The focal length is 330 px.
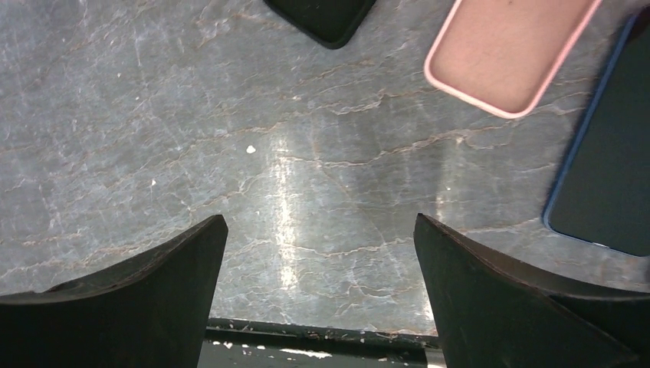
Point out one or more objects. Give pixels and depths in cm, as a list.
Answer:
- pink phone case (510, 53): 21.5 cm
- blue-edged phone (605, 176): 21.2 cm

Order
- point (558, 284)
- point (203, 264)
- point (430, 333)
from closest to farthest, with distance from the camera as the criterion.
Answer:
point (558, 284)
point (203, 264)
point (430, 333)

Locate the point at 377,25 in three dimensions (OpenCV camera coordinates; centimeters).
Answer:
(3.8, -11.3, 23.3)

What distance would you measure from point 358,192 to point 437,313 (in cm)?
14.0

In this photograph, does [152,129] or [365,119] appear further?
[152,129]

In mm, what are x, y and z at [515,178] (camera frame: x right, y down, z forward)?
(133, -5, 228)

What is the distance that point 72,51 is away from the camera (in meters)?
0.289

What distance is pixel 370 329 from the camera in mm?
267

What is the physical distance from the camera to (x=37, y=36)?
11.59 inches

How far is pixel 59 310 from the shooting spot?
2.17 inches

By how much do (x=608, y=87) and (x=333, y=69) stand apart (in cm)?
17.7

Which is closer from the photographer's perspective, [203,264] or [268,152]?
[203,264]

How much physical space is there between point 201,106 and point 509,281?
0.842 feet

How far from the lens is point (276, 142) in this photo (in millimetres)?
261

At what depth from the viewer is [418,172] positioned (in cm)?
24.2

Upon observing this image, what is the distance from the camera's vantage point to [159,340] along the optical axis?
8.9 centimetres

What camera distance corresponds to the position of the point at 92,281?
77 mm

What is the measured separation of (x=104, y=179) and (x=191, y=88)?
12.2 cm
